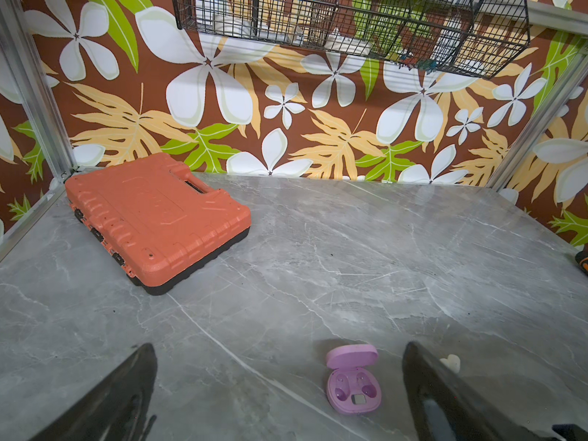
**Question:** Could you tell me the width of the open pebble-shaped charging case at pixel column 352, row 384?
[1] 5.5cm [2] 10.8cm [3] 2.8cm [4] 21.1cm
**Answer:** [1] 5.5cm

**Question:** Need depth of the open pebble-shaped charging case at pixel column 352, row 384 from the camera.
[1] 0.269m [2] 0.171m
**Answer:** [1] 0.269m

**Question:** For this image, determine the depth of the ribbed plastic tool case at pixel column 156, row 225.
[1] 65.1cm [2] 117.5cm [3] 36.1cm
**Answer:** [3] 36.1cm

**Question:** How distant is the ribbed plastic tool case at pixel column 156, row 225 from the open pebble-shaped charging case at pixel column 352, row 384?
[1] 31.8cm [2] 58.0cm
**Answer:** [1] 31.8cm

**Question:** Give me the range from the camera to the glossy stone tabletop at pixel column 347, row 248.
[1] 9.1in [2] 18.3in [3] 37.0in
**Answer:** [2] 18.3in

